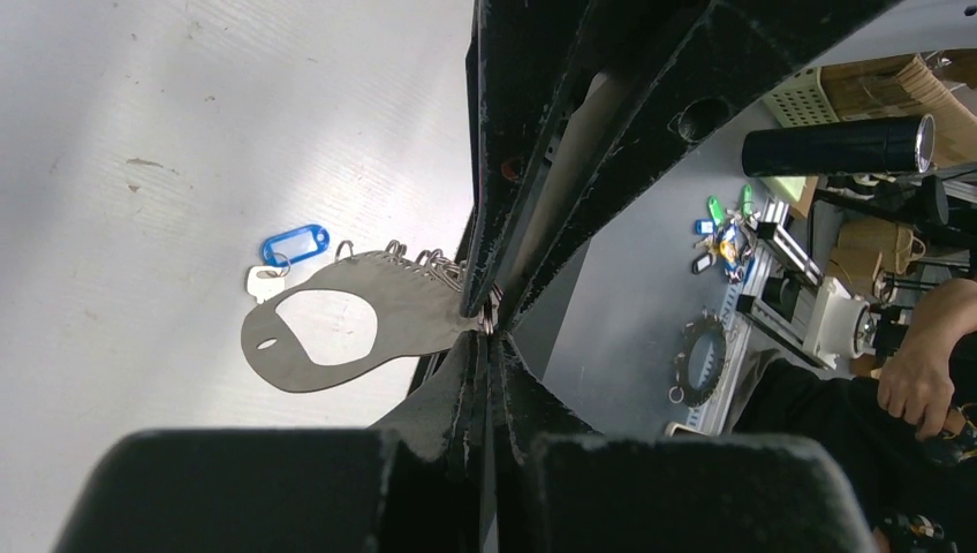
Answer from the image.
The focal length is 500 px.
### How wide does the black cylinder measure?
~0.068m

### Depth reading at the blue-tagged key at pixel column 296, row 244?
~0.361m

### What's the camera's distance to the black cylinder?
~0.633m

